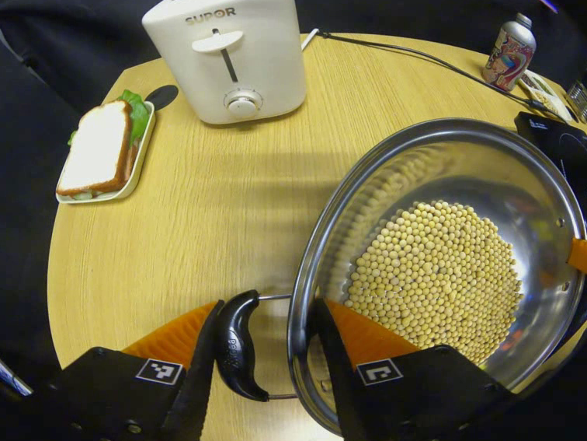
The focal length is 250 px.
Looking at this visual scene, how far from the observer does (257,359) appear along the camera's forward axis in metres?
0.171

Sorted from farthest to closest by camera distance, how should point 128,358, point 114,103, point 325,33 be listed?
point 325,33 > point 114,103 > point 128,358

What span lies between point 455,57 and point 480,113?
0.494 ft

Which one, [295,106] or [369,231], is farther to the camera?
[295,106]

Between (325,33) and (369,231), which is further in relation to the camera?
(325,33)

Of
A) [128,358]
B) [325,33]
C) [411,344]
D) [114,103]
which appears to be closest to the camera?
[128,358]

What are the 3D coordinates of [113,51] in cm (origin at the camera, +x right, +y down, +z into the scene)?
(-33.9, -35.6, 26.8)

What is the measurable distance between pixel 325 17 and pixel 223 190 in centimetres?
35.9

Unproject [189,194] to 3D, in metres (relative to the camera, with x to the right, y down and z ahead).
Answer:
(-0.096, -0.027, 0.215)

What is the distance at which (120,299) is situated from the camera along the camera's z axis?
19.0 cm

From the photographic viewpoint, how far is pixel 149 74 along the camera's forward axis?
281 mm

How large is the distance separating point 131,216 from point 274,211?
14.8cm

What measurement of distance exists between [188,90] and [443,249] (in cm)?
26.5

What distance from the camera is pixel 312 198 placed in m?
0.205

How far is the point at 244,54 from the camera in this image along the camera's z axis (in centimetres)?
14.3

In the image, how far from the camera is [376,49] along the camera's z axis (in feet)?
0.852

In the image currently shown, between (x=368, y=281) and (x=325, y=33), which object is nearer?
(x=368, y=281)

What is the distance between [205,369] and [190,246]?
138mm

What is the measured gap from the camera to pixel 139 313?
0.186 meters

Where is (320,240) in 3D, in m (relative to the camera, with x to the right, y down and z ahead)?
(0.013, 0.011, 0.119)

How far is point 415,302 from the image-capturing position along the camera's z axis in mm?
163

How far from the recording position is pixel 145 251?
0.202 meters

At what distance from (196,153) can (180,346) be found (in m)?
0.202
